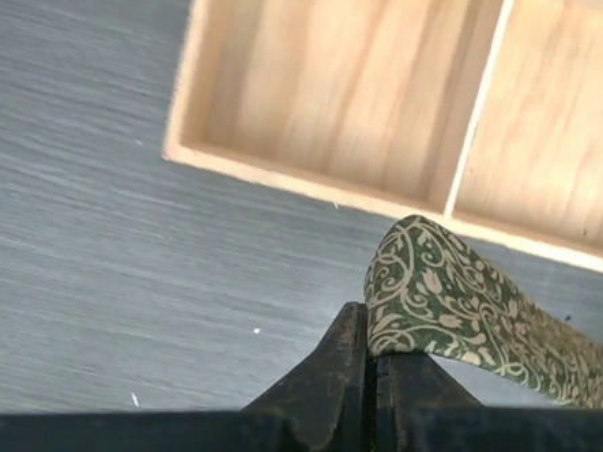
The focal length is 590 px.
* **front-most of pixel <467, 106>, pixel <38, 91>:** pixel <467, 106>
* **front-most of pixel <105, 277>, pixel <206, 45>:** pixel <206, 45>
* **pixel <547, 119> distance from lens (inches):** 10
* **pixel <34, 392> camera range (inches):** 12
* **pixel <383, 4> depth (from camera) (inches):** 10
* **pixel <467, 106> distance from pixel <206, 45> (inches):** 4
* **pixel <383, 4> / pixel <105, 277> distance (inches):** 7
